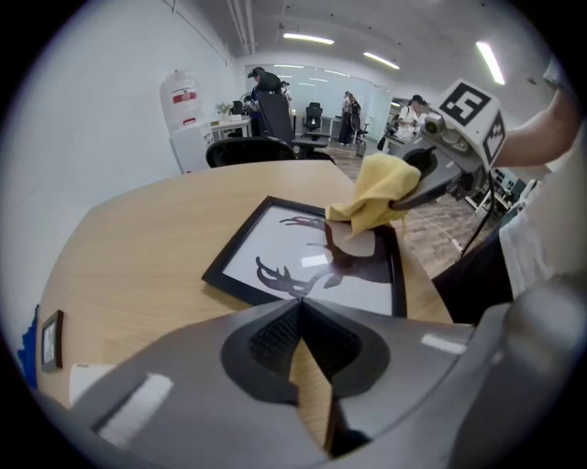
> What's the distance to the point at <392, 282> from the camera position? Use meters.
I'd estimate 0.128 metres.
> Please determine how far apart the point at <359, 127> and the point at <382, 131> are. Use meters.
Around 0.961 metres.
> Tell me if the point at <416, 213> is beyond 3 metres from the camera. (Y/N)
N
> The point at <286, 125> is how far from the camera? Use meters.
Around 1.003 metres.
